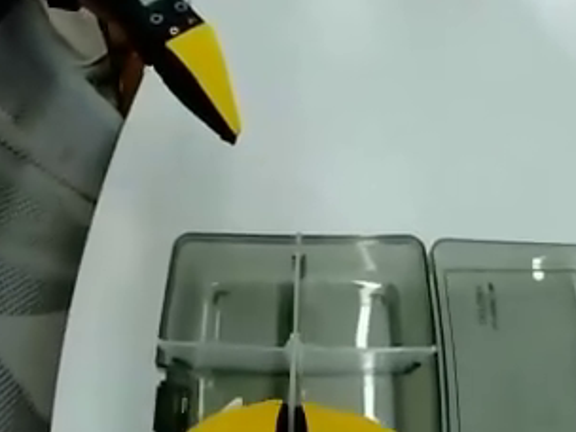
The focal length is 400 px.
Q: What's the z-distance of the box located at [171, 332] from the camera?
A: 16.4cm
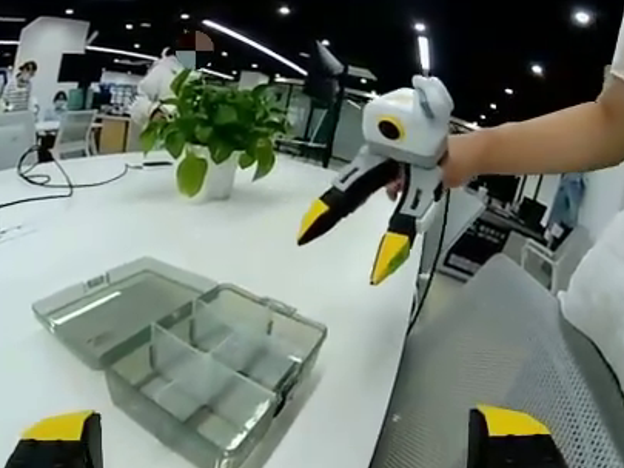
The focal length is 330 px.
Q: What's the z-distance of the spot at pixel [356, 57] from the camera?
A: 492.8cm
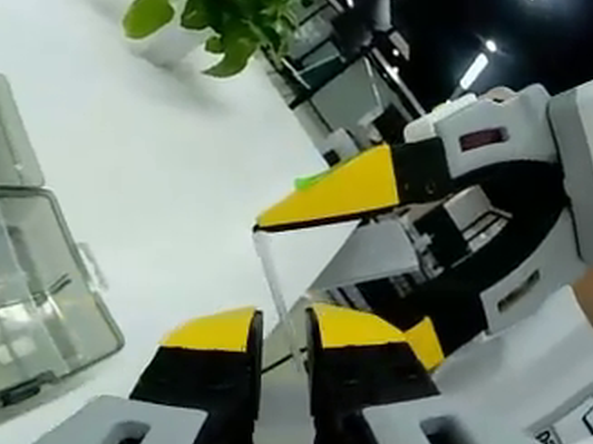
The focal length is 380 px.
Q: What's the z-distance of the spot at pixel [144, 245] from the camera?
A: 36.0cm
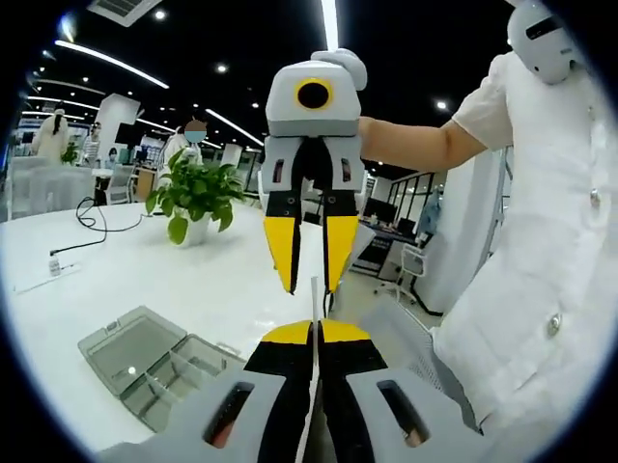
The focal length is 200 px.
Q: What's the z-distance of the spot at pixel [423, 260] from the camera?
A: 221.5cm
